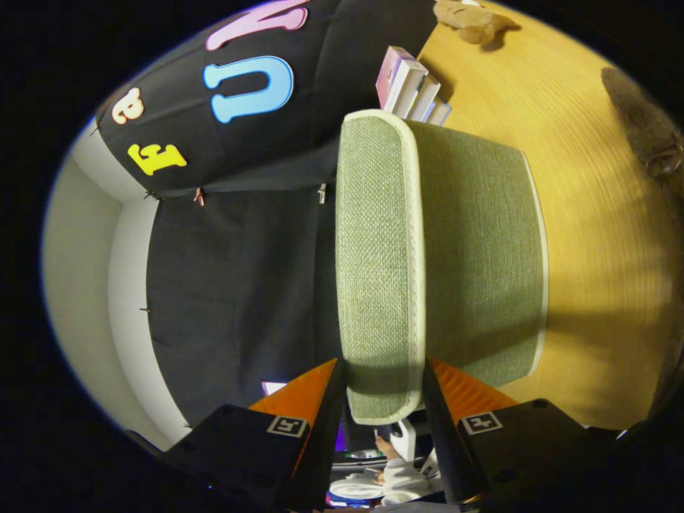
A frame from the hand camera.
Prompt: Is the spot at x=328, y=380 more in the foreground than the black cloth wall located at x=236, y=285?
Response: Yes

Prompt: The spot at x=250, y=186: less than 62 cm from camera?
Response: No

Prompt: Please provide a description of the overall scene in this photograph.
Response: A gripper with orange and black fingers is positioned at a green, fabric-covered object with pale trim, above a light wooden surface. Black cloth hangs in the background with colourful letters attached to it, and a small stack of books or boxes stands nearby. The view is strongly curved, as though taken through a wide-angle lens.

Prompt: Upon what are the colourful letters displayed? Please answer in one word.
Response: Cloth

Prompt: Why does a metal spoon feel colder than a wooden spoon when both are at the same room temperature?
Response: Metal conducts heat away from the hand more quickly than wood does.

Prompt: i need the depth for the spot at x=317, y=127
Answer in cm. Digits only.
Response: 77.3

Prompt: How far is the spot at x=559, y=259 located from the black cloth wall located at x=236, y=285? Answer in cm. Digits only.
Response: 121.8

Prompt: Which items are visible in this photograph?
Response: The view includes a green fabric-covered object, a gripper, a wooden surface, black cloth, colourful letters, clips, and what appear to be books.

